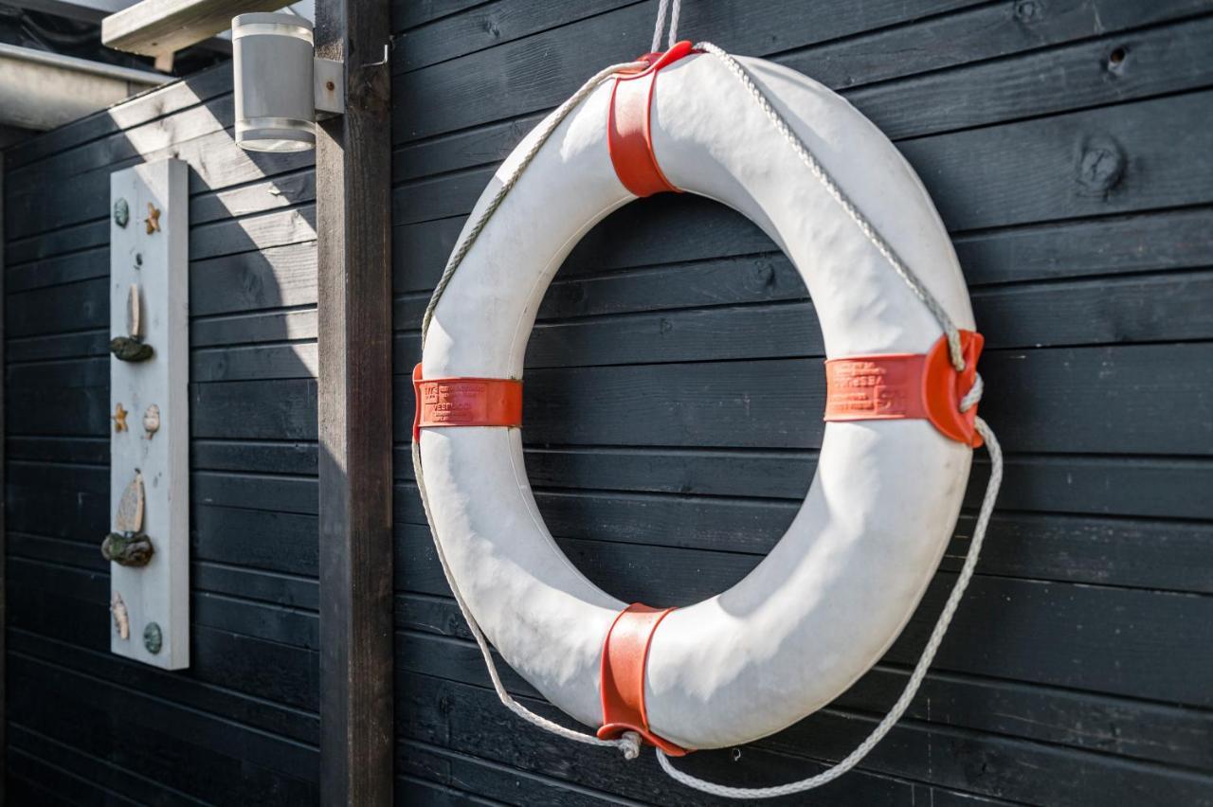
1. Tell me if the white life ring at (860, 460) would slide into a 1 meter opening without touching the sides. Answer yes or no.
yes
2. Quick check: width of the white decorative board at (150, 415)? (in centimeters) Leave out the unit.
11.5
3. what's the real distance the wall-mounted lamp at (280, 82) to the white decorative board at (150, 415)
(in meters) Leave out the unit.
0.676
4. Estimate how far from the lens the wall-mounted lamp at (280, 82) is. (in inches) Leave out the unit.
88.3
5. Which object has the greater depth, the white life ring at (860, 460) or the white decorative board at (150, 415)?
white decorative board
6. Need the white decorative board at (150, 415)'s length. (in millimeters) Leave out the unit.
748
